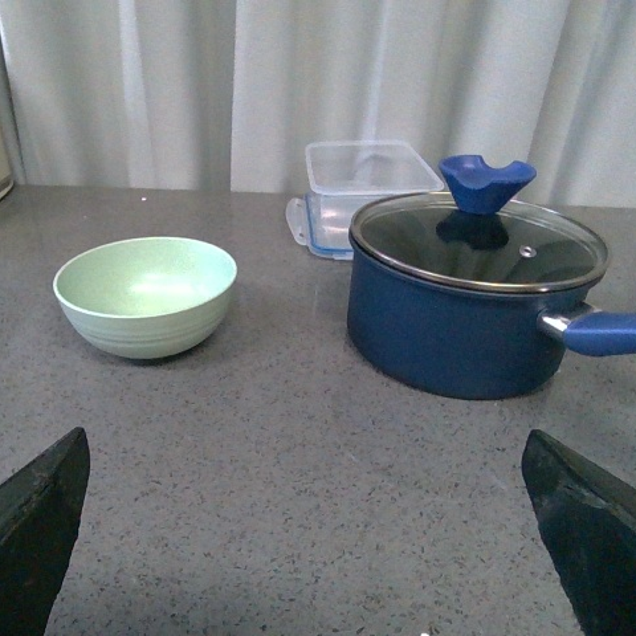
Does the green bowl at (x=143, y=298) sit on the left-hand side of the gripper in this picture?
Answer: Yes
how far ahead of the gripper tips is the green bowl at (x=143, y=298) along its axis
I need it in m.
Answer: 0.318 m.
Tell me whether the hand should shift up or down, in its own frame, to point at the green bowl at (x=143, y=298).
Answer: Down.
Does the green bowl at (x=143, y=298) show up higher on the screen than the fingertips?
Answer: Yes.
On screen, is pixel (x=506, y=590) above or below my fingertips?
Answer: Below.
